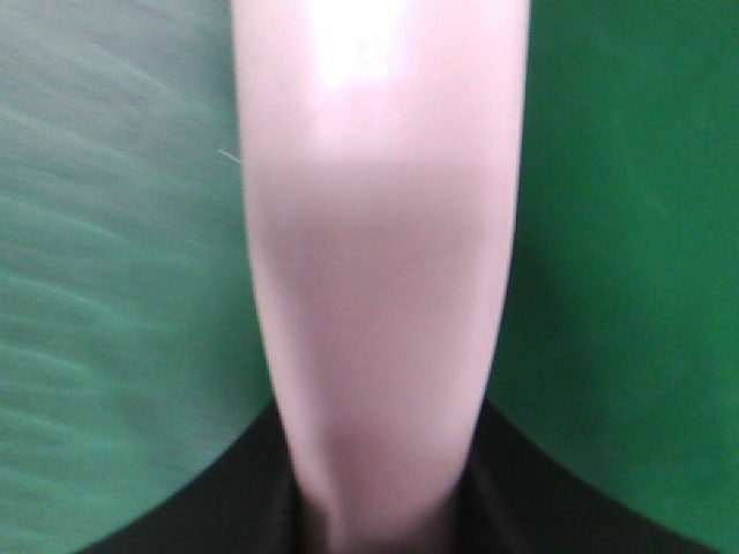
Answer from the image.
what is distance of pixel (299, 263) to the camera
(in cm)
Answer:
8 centimeters
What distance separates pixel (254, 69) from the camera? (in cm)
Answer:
7 centimeters
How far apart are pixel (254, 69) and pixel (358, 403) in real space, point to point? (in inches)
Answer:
2 inches
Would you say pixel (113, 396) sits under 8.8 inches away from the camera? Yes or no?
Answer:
yes
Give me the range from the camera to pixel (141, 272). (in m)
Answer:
0.16 meters
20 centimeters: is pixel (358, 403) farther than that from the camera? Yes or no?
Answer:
no
